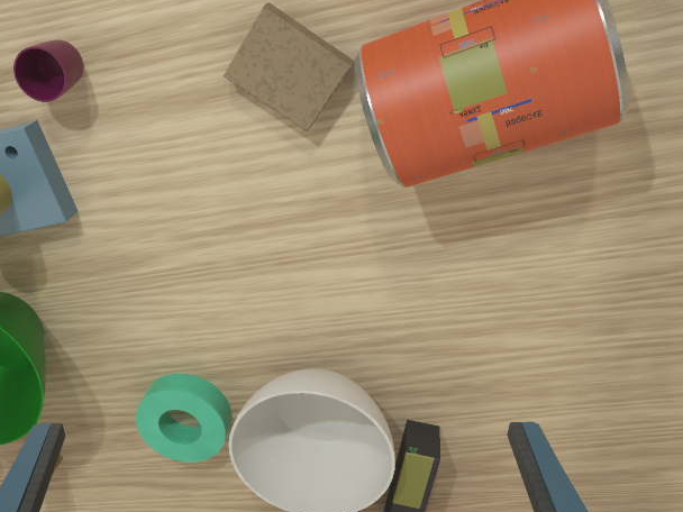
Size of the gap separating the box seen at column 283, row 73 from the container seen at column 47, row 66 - 8.5 cm
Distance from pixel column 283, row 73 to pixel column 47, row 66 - 14.0 cm
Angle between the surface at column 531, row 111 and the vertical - 76 degrees
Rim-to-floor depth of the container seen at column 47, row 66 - 2.3 cm
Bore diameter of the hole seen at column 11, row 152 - 0.8 cm
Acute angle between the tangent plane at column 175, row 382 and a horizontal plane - 90 degrees
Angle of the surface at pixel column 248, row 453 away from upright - 16 degrees
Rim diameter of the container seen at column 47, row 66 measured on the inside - 2.8 cm
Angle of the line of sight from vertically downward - 29 degrees
